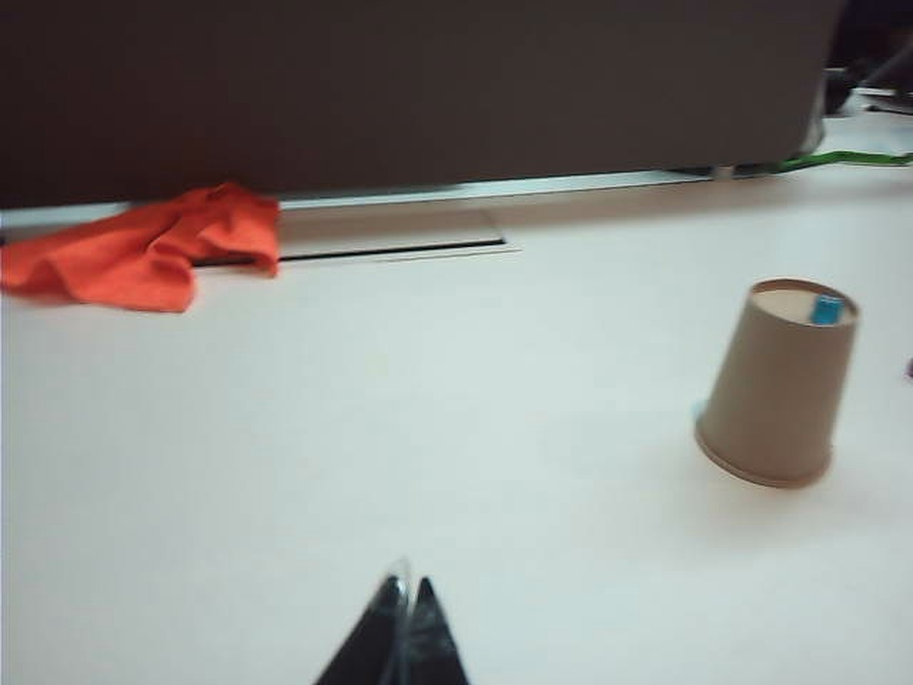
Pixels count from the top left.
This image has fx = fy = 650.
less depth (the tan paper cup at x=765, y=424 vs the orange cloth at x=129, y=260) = tan paper cup
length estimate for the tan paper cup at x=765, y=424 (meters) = 0.111
